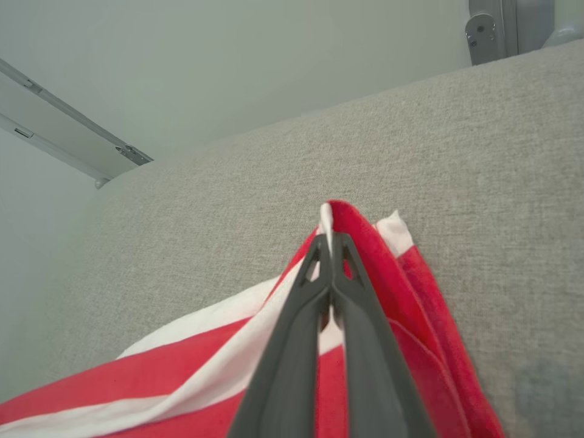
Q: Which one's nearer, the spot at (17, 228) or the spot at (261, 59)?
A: The spot at (261, 59).
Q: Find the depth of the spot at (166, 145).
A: 77.1 cm.
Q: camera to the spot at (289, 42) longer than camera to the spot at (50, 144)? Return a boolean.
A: False
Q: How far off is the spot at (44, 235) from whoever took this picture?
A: 72.3 cm.
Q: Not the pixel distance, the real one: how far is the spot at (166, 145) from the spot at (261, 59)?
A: 40.5 cm.
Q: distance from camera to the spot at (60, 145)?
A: 75.1 cm.
